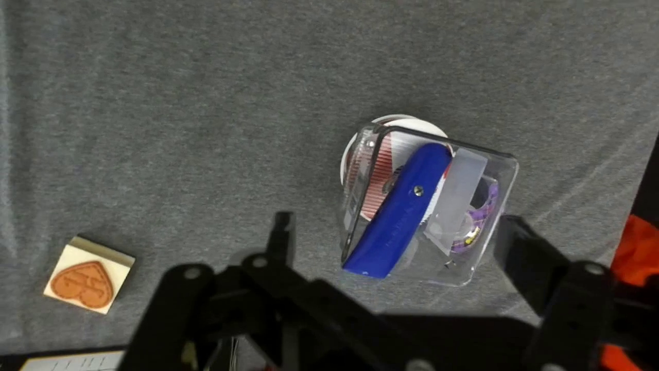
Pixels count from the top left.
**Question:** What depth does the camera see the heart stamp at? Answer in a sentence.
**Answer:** It's about 12.2in away.

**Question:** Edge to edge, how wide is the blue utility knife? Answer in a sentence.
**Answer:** I'd put it at 1.2in.

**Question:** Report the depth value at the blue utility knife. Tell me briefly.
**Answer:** About 10.5in from the camera.

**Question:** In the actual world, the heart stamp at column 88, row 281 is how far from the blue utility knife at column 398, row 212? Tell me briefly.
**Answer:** Looks like 10.1in.

